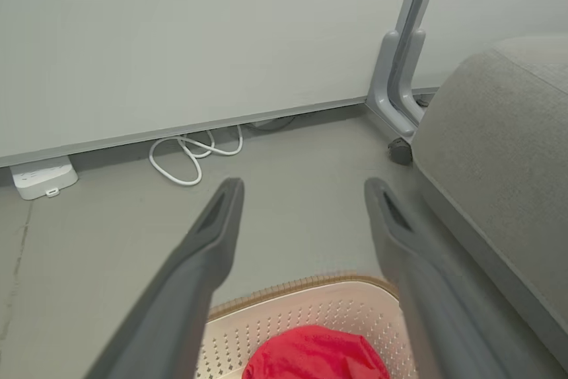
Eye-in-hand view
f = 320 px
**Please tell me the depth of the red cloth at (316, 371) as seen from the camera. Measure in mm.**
Approximately 357 mm.

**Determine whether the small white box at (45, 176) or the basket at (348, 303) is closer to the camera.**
The basket.

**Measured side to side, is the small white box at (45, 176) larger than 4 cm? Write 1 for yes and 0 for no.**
1

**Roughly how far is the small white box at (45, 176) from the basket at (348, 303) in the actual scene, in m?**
Approximately 0.57 m.

